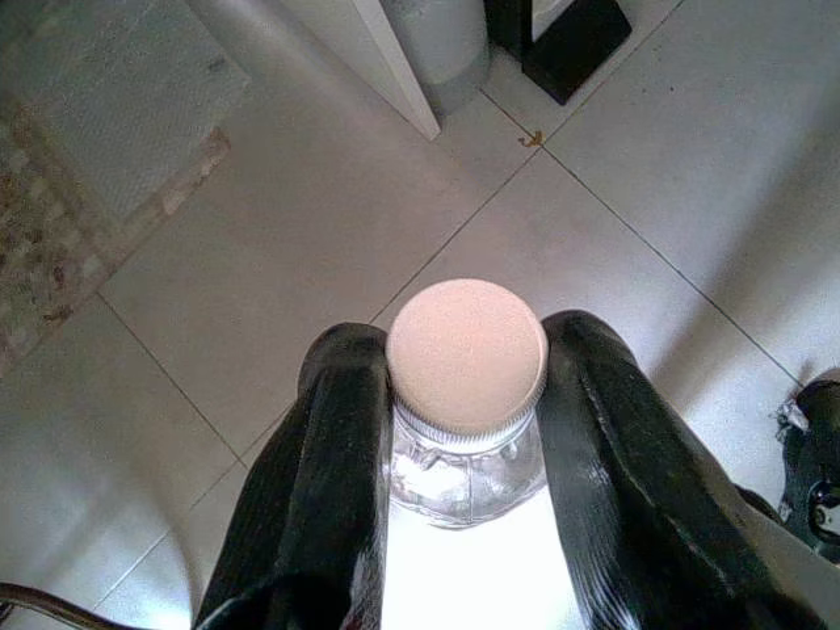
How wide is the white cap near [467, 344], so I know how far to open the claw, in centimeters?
2.5 cm wide.
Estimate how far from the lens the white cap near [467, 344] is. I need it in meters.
Depth: 0.086 m.
